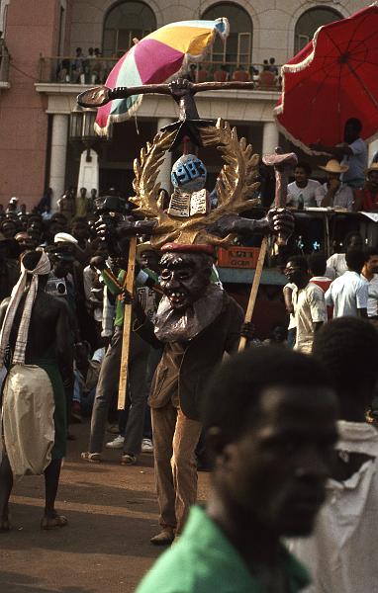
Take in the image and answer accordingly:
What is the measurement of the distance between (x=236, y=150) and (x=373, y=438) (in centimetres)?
462

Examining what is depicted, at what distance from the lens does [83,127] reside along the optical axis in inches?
795

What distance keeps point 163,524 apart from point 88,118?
13.9m

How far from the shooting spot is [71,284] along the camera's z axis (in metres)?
12.3

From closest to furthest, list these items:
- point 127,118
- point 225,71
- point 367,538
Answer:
1. point 367,538
2. point 127,118
3. point 225,71

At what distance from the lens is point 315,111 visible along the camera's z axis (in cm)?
1447

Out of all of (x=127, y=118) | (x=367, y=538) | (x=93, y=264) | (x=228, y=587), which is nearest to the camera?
(x=228, y=587)

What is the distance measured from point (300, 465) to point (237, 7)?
1320 inches

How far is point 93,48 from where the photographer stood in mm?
33312

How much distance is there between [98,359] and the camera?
483 inches

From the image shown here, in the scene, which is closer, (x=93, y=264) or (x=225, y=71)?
(x=93, y=264)

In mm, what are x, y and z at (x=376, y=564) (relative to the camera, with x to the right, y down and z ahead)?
(474, 680, 2996)

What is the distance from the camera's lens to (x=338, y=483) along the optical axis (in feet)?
9.75

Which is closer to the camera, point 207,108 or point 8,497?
point 8,497

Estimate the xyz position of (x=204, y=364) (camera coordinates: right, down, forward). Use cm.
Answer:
(9, 38, 659)

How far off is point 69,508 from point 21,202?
24448 mm

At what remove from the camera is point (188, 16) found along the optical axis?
113ft

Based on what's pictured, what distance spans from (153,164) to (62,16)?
1079 inches

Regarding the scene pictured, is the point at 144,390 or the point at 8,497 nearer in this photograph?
the point at 8,497

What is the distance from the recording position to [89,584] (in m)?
6.09

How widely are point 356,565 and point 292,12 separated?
32360 millimetres

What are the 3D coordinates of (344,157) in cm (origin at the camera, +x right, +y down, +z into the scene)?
(186, -166, 1415)

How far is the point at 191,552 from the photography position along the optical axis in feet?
6.54
